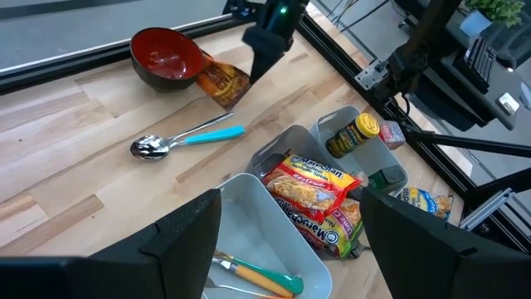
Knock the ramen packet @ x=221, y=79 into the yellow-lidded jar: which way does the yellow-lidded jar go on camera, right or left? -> right
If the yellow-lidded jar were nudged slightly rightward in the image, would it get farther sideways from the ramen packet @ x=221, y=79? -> yes
